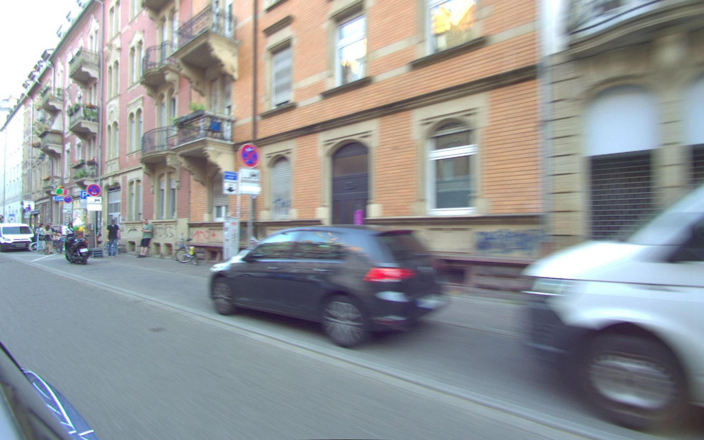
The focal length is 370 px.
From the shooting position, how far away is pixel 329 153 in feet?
32.9

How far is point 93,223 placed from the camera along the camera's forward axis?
2441cm

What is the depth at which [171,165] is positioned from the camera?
15.3m

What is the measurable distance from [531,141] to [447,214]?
6.74 feet

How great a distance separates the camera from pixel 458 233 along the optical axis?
24.5ft

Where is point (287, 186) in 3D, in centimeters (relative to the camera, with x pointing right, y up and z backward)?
(-183, 96, -1138)

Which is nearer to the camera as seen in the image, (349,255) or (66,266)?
(349,255)

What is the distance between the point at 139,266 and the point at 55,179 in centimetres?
2237

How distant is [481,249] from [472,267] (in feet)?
1.28

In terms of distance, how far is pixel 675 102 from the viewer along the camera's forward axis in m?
5.32

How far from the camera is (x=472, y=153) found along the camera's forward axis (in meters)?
7.55

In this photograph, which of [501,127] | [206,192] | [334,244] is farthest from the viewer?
[206,192]

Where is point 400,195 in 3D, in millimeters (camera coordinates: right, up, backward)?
(1230, 512, -8391)

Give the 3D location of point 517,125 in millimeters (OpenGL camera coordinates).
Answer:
(3165, 1677, -6775)

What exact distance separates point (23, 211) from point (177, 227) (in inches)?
1260

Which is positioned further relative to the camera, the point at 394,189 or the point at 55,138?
the point at 55,138

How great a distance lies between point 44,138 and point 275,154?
29.7m

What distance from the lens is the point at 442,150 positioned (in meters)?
8.04

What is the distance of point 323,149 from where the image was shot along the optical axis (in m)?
10.1

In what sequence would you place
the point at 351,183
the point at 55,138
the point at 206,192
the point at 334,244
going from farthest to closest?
the point at 55,138, the point at 206,192, the point at 351,183, the point at 334,244

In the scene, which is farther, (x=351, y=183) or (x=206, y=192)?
(x=206, y=192)

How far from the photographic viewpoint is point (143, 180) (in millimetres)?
18458

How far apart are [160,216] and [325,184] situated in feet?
35.7
